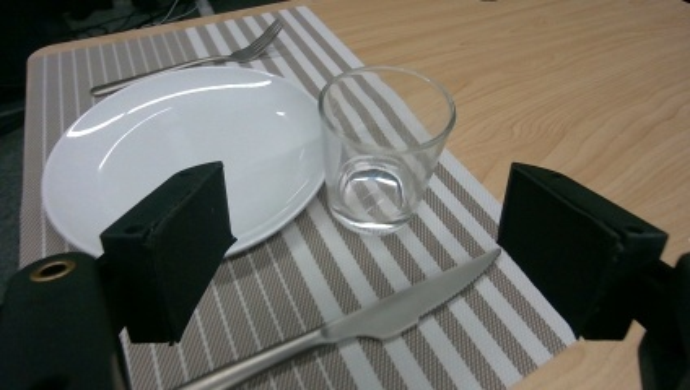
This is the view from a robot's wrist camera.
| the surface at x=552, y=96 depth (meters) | 0.345 |
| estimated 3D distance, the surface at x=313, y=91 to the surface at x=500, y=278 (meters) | 0.228 |
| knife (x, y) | x=383, y=317 |
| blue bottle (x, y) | Blue bottle not visible |
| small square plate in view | N |
